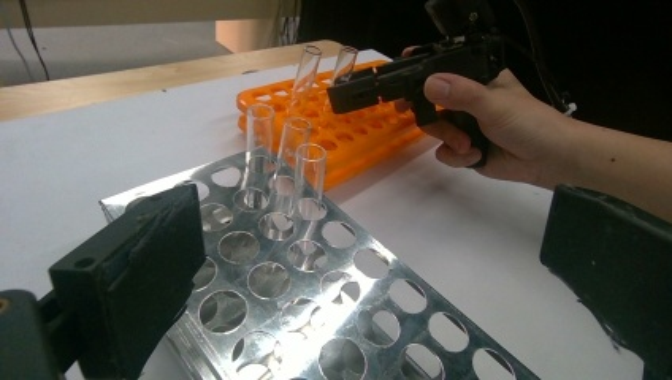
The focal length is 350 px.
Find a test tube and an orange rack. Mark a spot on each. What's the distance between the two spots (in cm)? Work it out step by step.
Test tube: pixel (311, 154), depth: about 18.0 cm
Orange rack: pixel (362, 135), depth: about 31.5 cm
Difference across the image: about 4.8 cm
Depth difference = 31.5 - 18.0 = 13.5 cm
Distance = sqrt(difference across the image^2 + depth difference^2) = sqrt(4.8^2 + 13.5^2) = 14.3 cm
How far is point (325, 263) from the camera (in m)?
0.169
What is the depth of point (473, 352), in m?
0.150
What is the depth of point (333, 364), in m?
0.134
